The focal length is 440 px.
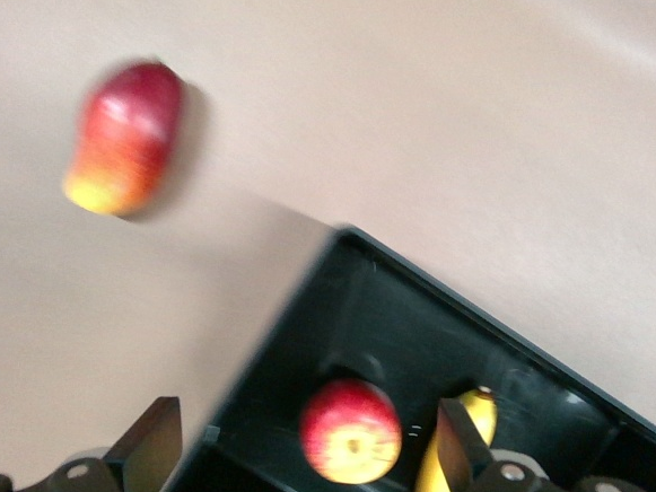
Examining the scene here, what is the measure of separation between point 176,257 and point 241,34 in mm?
185

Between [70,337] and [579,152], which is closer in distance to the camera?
[579,152]

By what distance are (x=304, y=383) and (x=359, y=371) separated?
0.157 ft

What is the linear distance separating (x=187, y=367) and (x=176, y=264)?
89 millimetres

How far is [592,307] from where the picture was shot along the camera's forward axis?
14.08 inches

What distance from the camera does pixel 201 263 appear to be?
0.363m

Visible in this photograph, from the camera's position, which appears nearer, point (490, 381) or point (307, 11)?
point (307, 11)

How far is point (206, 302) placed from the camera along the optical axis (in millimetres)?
366

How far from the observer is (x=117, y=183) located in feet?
1.027

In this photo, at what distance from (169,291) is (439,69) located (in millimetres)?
283

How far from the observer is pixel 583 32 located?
338mm

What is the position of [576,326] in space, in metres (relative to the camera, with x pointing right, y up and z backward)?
(0.208, -0.068, -0.359)

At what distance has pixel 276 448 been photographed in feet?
1.236

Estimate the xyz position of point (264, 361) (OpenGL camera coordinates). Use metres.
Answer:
(-0.053, -0.098, -0.369)

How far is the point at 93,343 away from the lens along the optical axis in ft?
1.222

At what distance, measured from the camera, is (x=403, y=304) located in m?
0.360

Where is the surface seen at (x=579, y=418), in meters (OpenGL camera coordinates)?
(0.217, -0.148, -0.366)

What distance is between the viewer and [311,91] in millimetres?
348

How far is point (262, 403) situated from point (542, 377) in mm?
239

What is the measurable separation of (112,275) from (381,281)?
22.4 cm
